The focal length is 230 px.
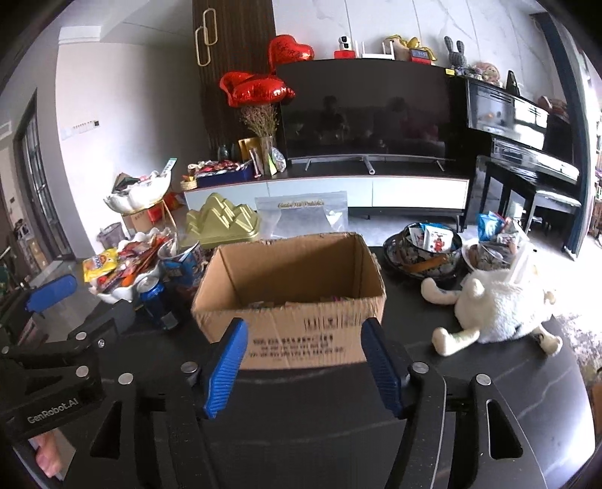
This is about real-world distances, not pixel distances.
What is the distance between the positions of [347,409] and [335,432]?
39mm

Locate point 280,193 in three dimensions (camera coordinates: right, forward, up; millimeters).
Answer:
(-149, 1403, 405)

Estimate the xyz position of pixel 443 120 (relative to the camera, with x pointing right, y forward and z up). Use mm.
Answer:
(971, 1195, 973)

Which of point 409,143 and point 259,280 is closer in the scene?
point 259,280

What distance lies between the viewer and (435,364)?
0.303 meters

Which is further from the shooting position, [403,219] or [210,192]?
[403,219]

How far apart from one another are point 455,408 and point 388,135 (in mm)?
1654

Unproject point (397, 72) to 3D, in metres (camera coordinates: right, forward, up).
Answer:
(0.600, 1.049, 1.207)

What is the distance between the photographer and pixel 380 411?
261 mm

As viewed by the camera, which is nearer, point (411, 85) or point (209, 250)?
point (209, 250)

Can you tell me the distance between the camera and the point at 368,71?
108.2cm

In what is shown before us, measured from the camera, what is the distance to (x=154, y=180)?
0.432 meters

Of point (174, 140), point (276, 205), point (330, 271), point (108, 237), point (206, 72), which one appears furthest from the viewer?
point (174, 140)

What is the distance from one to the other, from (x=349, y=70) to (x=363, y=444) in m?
1.705

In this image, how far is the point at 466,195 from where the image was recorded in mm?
1206

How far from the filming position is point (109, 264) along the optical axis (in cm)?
44.4

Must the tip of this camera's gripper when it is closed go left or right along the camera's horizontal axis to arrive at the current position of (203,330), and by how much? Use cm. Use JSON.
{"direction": "left", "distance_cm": 13.2}

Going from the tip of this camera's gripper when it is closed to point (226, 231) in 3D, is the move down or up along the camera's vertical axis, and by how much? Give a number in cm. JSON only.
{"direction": "up", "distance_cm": 9.8}

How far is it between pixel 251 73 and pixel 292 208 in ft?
4.862

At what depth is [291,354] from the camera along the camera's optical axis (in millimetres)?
305

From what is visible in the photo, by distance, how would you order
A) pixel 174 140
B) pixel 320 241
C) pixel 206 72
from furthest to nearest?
pixel 174 140 > pixel 206 72 > pixel 320 241

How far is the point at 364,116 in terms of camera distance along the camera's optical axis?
4.253 ft

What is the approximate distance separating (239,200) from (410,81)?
1.423 meters

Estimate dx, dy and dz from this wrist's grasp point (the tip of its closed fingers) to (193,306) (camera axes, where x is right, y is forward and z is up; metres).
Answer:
(-0.139, 0.130, -0.022)

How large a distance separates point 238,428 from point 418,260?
0.457 meters

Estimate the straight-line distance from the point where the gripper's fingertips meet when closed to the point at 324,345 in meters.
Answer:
0.183

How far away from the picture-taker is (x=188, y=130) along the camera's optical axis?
9.018ft
